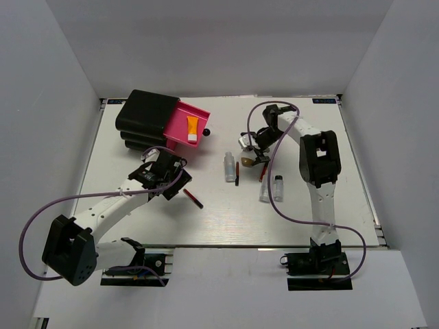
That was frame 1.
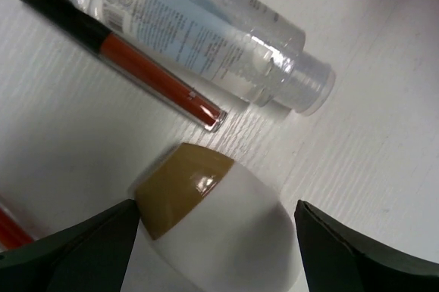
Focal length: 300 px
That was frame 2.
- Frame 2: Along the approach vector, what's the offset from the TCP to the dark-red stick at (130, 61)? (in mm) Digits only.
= 46
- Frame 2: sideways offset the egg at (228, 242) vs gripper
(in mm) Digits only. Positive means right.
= 6
